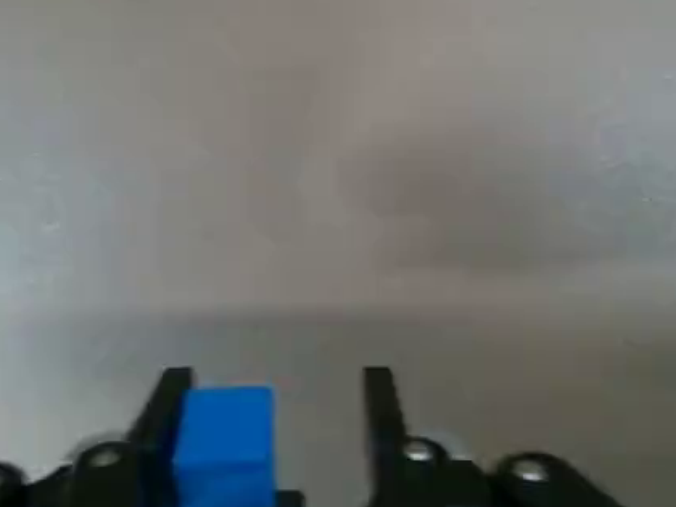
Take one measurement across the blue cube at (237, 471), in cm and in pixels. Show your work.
Real size ≈ 1.9 cm
Endpoints: (174, 471), (274, 471)
Apparent size = 274 − 174 = 100 px
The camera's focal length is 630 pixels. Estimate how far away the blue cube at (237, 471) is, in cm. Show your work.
Depth = focal length × real size / apparent size = 630 × 1.9 / 100 = 12.0 cm
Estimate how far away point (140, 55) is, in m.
0.18
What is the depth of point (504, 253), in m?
0.19
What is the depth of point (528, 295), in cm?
19.3
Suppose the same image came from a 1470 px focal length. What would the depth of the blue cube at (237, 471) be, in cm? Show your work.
Depth = focal length × real size / apparent size = 1470 × 1.9 / 100 = 27.9 cm
